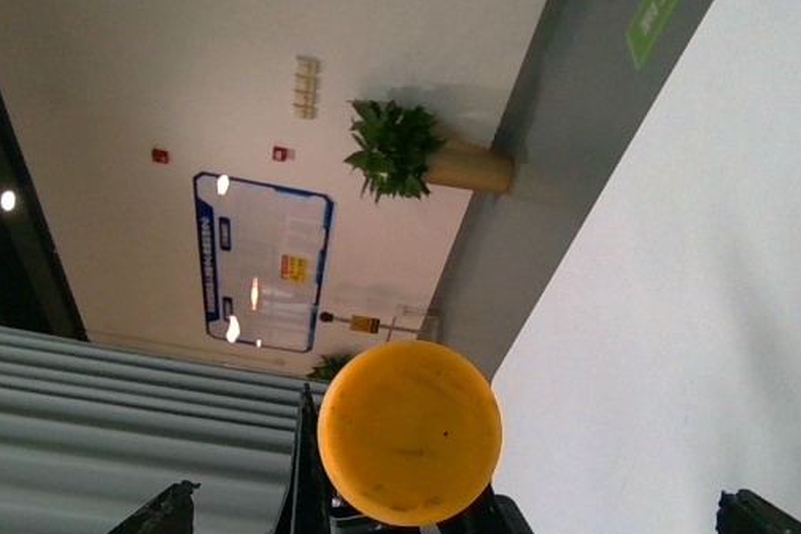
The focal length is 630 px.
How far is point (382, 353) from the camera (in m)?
0.13
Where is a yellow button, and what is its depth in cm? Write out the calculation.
Position in the image: (409, 417)
Endpoints: (318, 433), (501, 433)
Apparent size = 501 - 318 = 183 px
Actual size ≈ 3.7 cm
Distance from the camera = focal length · actual size / apparent size = 630 · 3.7 / 183 = 12.7 cm
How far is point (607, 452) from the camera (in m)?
0.53
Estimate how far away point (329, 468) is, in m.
0.13
